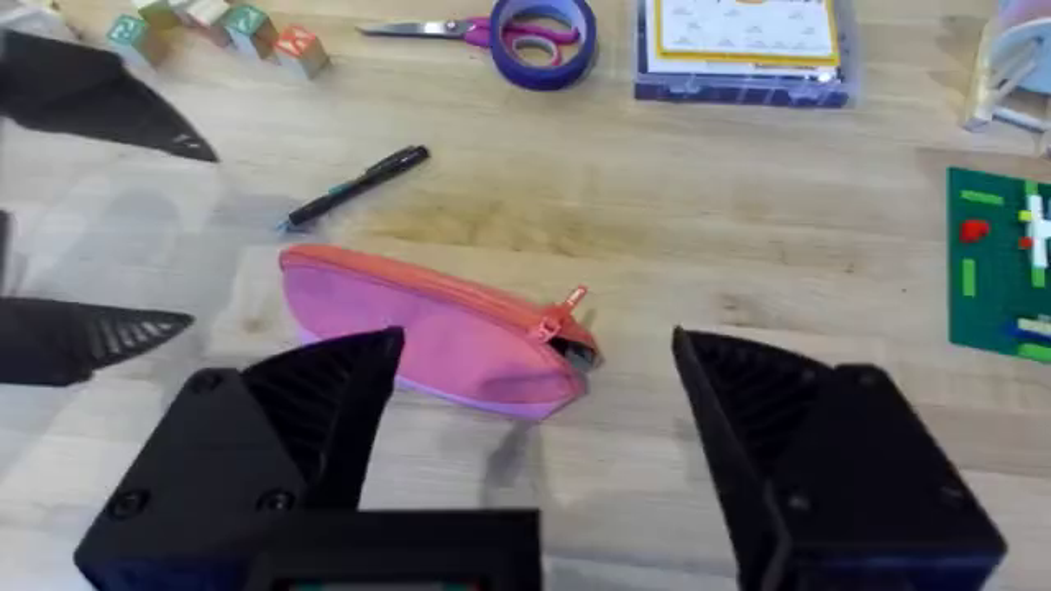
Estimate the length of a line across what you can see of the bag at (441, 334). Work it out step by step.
True size ≈ 22.7 cm
Opposite edges: (290, 309), (598, 360)
Apparent size = √((598 - 290)² + (360 - 309)²) = 312 px
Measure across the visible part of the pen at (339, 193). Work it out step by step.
True size ≈ 14.1 cm
Opposite edges: (277, 227), (426, 147)
Apparent size = √((426 - 277)² + (227 - 147)²) = 169 px
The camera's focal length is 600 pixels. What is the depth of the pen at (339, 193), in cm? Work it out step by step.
Depth = focal length × true size / apparent size = 600 × 14.1 / 169 = 50.1 cm
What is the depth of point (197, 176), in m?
0.520
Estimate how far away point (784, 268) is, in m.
0.487
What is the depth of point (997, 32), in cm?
50.9
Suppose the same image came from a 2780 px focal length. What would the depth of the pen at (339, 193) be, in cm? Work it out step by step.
Depth = focal length × true size / apparent size = 2780 × 14.1 / 169 = 231.9 cm
